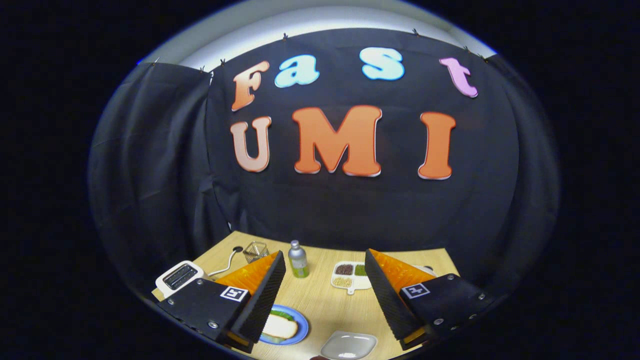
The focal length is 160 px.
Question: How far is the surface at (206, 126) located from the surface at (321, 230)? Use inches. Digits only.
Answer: 43.6

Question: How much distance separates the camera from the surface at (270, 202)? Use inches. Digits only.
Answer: 33.3

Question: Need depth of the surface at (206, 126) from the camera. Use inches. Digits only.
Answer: 34.3

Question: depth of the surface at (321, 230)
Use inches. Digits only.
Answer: 30.8

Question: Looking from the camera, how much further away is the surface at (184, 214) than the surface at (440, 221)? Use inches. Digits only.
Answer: 8.9

